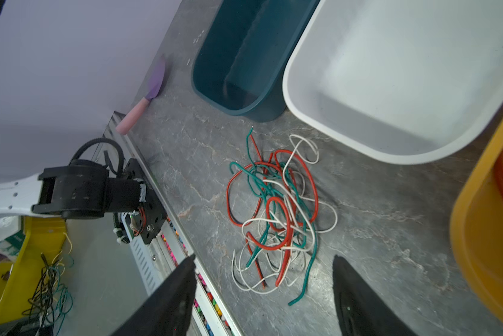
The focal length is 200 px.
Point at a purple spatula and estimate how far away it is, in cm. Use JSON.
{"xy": [155, 81], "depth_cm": 50.2}
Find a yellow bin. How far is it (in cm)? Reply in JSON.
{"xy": [498, 240], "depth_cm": 15.3}
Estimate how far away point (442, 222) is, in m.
0.175
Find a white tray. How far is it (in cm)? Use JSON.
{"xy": [411, 58], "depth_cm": 21.1}
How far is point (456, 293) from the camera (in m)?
0.163
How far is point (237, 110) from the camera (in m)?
0.240
